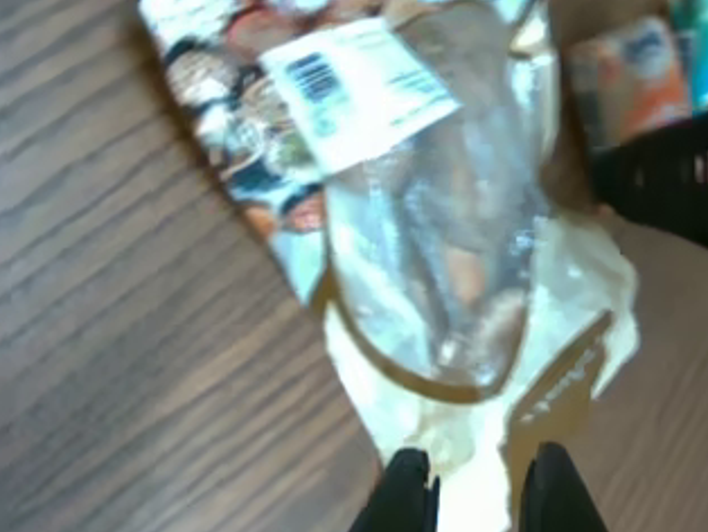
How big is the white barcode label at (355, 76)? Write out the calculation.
Real span ≈ 4.0 cm
Opposite edges: (327, 27), (394, 144)
Apparent span = √((394 − 327)² + (144 − 27)²) = 135 px
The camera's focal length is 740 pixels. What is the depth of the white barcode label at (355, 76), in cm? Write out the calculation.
Depth = focal length × real span / apparent span = 740 × 4.0 / 135 = 21.9 cm
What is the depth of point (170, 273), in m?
0.205
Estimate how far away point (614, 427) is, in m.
0.336
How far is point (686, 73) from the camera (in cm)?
35.4
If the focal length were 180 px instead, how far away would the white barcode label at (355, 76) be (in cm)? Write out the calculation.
Depth = focal length × real span / apparent span = 180 × 4.0 / 135 = 5.3 cm
